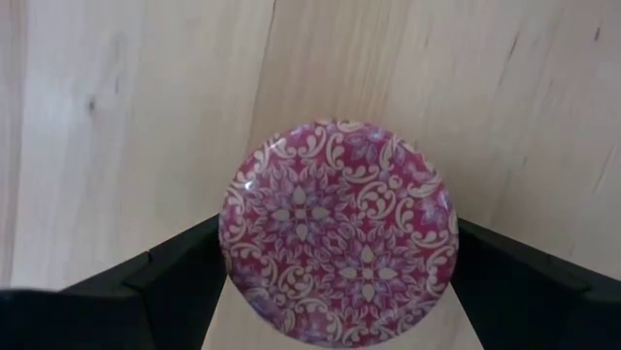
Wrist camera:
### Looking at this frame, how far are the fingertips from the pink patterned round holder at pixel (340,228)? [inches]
The gap is 1.2 in.

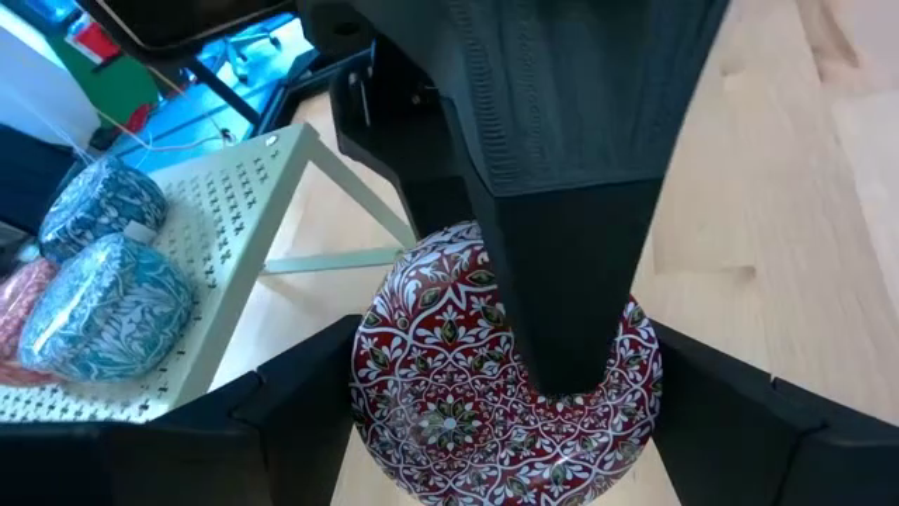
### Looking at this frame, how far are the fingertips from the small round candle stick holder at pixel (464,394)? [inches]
The gap is 1.0 in.

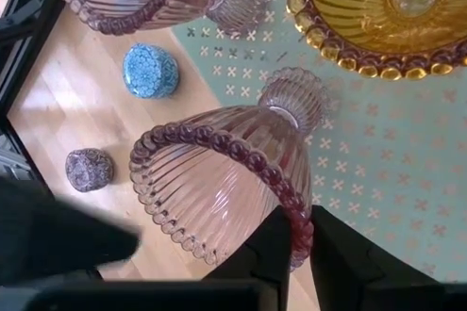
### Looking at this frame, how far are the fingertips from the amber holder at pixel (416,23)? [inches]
The gap is 2.7 in.

